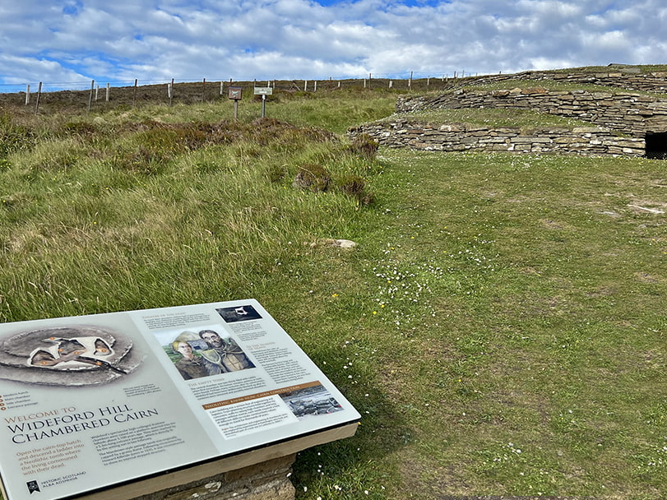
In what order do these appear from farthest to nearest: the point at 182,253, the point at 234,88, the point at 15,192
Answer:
the point at 234,88, the point at 15,192, the point at 182,253

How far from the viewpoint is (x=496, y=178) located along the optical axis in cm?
989

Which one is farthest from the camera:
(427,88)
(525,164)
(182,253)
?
(427,88)

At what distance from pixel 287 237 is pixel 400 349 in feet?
8.45

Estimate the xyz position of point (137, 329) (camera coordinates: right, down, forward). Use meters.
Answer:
(-1.07, 0.43, 2.97)

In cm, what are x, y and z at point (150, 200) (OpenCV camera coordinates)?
(-259, -71, 771)

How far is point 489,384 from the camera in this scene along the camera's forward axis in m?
3.93

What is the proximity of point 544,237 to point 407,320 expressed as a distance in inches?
111

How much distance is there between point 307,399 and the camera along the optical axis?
8.99 feet

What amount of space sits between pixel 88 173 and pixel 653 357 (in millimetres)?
9056

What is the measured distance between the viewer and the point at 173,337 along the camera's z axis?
117 inches

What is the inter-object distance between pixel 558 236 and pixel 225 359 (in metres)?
5.19

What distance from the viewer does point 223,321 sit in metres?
3.24

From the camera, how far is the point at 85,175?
9536 mm

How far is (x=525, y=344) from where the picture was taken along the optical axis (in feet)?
14.4

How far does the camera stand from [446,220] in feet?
24.7

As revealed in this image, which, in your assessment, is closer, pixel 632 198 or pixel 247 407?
pixel 247 407

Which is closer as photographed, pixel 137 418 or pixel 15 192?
pixel 137 418

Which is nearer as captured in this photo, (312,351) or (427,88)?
(312,351)

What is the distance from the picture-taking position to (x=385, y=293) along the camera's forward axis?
17.6 ft

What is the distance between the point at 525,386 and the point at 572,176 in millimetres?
7054

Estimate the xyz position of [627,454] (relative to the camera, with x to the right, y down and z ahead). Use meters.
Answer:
(1.79, 1.24, 3.12)

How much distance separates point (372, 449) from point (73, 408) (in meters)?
1.75
